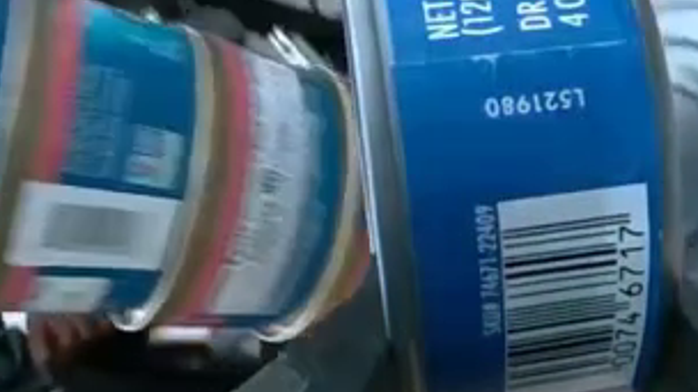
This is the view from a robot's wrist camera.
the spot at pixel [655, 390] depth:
3.6 in
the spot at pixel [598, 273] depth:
3.1 in
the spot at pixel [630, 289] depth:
3.2 in
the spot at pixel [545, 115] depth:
2.9 in
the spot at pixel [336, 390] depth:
2.8 in
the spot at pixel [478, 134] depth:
2.9 in
